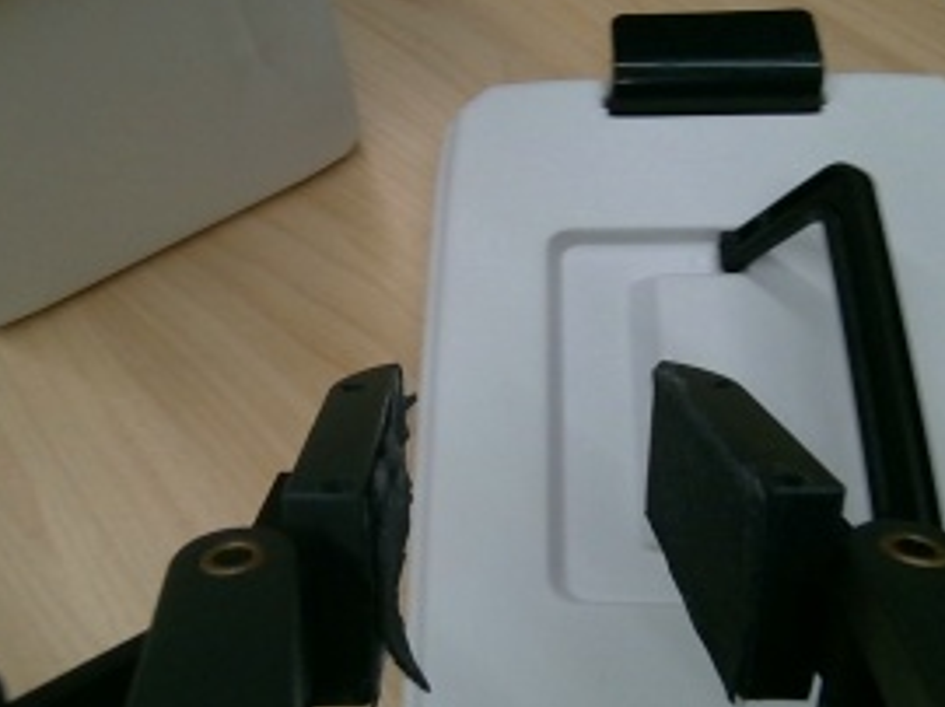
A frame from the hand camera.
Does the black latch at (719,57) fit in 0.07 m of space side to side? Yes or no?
yes
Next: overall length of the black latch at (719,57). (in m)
0.063 m
